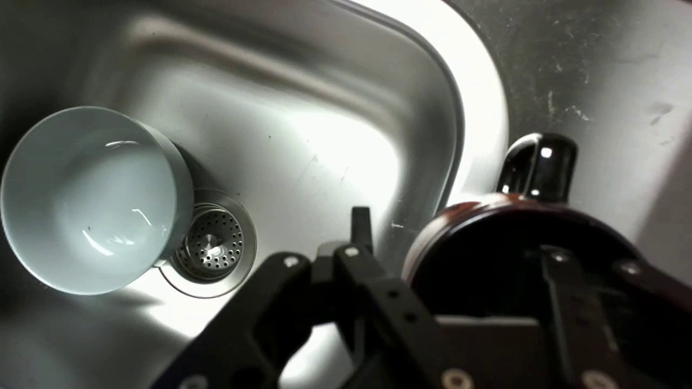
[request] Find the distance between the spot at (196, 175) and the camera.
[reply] From where the picture was taken, the spot at (196, 175) is about 43.8 cm away.
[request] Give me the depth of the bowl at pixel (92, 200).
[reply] The depth of the bowl at pixel (92, 200) is 44.4 cm.
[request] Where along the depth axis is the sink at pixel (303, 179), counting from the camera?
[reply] The sink at pixel (303, 179) is at a depth of 41.6 cm.
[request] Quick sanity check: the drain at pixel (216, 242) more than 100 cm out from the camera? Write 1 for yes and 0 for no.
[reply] 0
